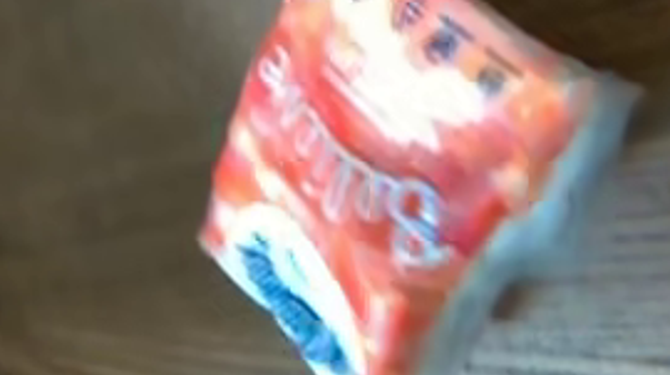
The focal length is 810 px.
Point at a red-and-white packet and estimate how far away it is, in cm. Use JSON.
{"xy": [425, 132], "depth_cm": 10.8}
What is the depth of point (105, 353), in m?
0.246
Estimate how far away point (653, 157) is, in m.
0.127
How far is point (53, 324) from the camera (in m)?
0.263
